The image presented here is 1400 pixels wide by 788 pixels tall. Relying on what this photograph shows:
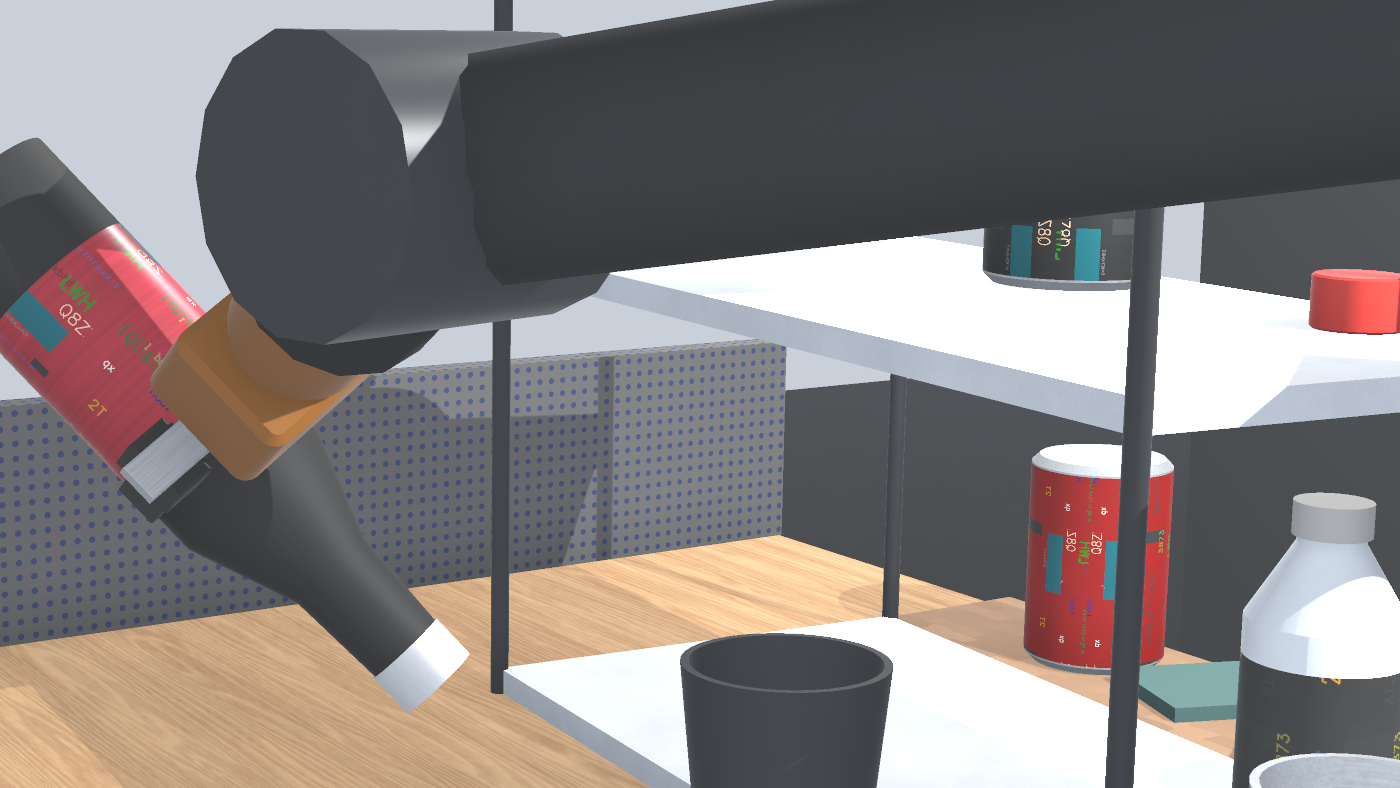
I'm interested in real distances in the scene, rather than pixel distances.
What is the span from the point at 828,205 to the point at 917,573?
3.968 m

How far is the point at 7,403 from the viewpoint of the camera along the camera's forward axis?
120.3 cm

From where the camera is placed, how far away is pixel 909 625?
1.230 m

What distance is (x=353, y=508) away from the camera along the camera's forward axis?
1322 mm

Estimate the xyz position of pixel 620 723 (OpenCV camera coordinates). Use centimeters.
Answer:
(-3.7, 15.2, 105.0)

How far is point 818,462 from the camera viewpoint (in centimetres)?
554.6

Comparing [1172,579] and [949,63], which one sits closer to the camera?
[949,63]

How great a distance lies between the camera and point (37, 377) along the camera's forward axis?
767 mm

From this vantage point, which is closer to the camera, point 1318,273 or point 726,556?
point 1318,273

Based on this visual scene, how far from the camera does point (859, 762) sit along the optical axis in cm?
78.3

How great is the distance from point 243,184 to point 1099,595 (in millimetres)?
695

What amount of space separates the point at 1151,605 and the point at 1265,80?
0.745 meters

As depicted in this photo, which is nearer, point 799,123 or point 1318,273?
point 799,123

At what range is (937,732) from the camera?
104.6 cm

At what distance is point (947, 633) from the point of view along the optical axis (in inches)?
49.64

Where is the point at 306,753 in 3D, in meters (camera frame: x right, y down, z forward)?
(-0.179, 0.164, 1.037)

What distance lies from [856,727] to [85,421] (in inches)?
11.04
